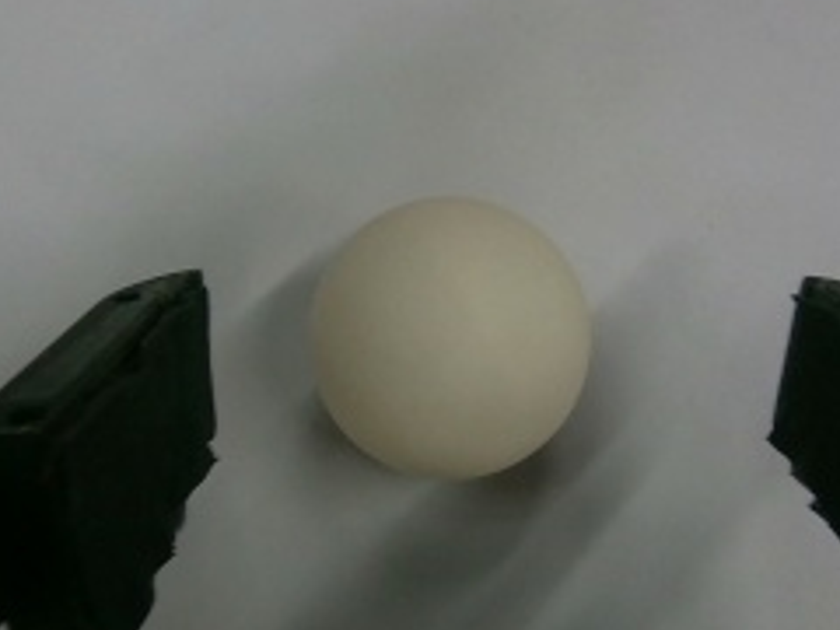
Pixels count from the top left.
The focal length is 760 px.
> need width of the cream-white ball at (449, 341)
About 3.8cm.
